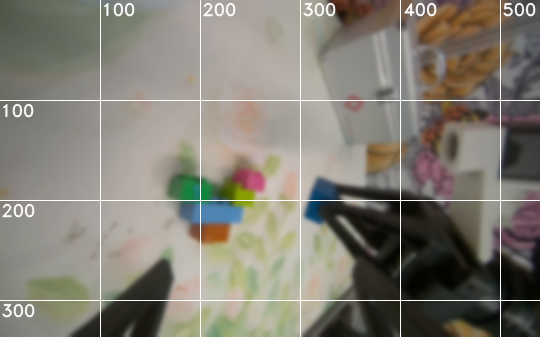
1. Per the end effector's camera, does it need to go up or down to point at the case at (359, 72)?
up
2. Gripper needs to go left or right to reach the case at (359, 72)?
right
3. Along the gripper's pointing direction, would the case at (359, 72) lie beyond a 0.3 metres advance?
yep
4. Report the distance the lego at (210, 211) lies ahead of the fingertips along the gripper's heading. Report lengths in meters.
0.094
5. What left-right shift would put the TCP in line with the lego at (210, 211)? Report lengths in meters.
left 0.057
